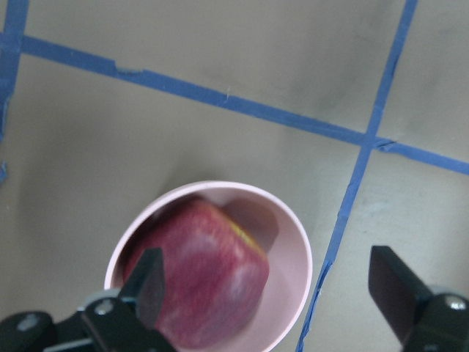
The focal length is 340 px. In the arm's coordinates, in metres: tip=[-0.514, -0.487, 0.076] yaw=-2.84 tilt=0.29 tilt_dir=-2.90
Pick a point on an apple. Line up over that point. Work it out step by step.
Apple: at (215, 264)
Spot straight below the gripper: (227, 207)
Offset right in the image ≈ -0.015 m
Offset up in the image ≈ -0.022 m
Image right, in the arm's axes = (cos(yaw), sin(yaw)) = (cos(-2.84), sin(-2.84)) = (-0.955, -0.297)
Image up, in the arm's axes = (-sin(yaw), cos(yaw)) = (0.297, -0.955)
Move = offset right · image right + offset up · image up = -0.015 · (-0.955, -0.297) + (-0.022) · (0.297, -0.955) = (0.008, 0.025) m
Goal = tip + move = (-0.514, -0.487) + (0.008, 0.025) = (-0.506, -0.462) m
Length of the move = √(0.008² + 0.025²) = 0.026 m
Lined up before moving (within 0.02 m)? 0.026 ≥ 0.02, so no
